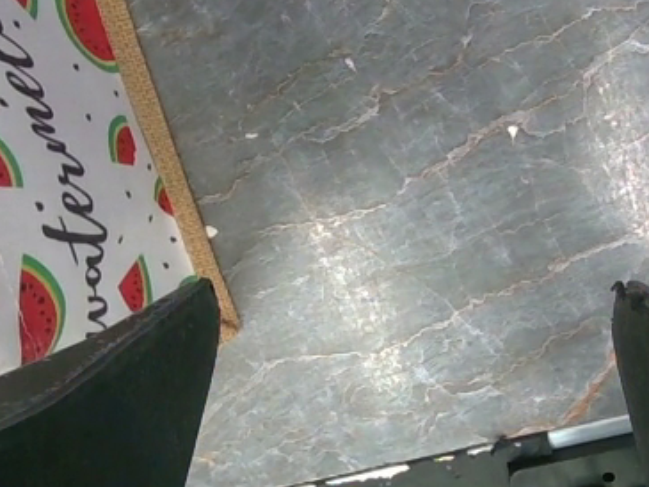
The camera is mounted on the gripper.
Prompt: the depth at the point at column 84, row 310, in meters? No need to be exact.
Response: 0.28 meters

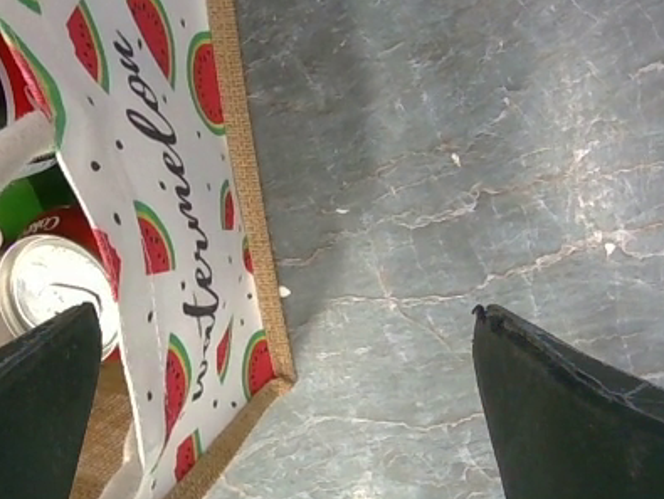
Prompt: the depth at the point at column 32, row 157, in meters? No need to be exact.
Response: 0.16 meters

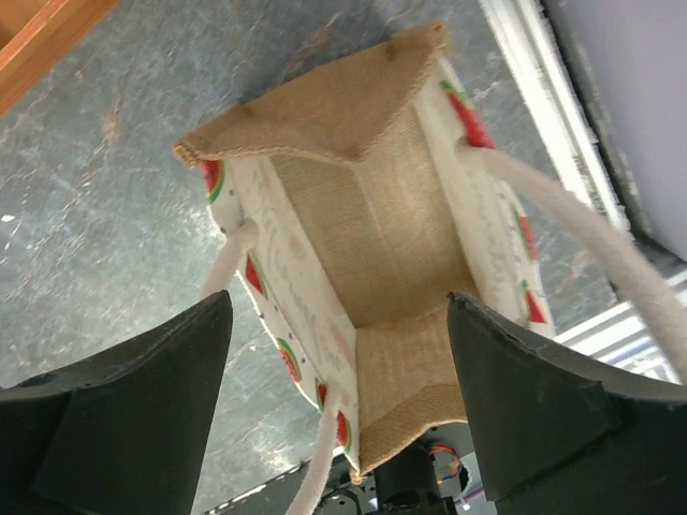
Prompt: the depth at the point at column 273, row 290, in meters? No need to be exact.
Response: 0.23 meters

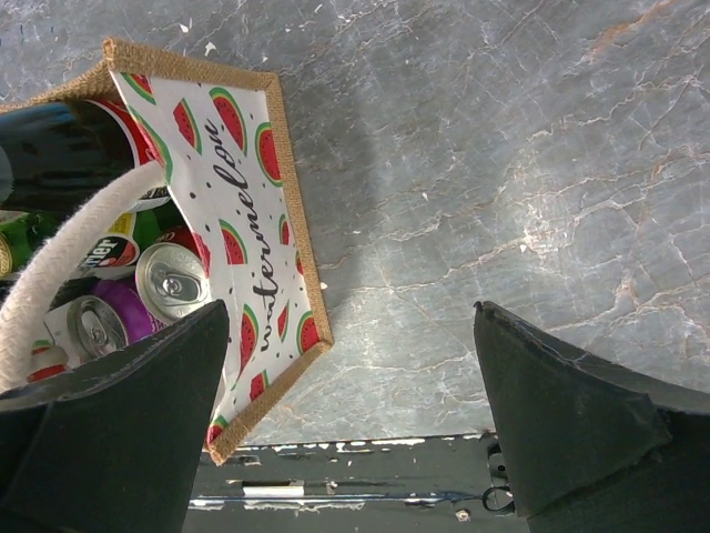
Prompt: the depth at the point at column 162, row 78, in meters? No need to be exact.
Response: 0.21 meters

